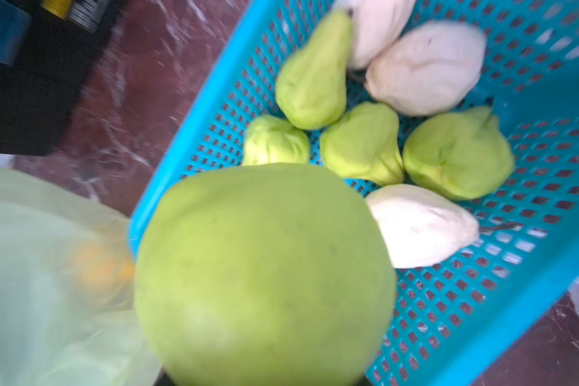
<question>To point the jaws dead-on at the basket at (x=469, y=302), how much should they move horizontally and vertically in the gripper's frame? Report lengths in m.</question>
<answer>0.148 metres right, 0.051 metres down</answer>
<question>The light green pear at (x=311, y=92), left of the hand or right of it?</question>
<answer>right</answer>
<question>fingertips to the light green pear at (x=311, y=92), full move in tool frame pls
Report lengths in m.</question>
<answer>0.043 metres right, 0.071 metres up, 0.152 metres forward</answer>
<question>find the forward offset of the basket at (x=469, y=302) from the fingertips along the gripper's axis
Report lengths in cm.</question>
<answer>4.5 centimetres</answer>
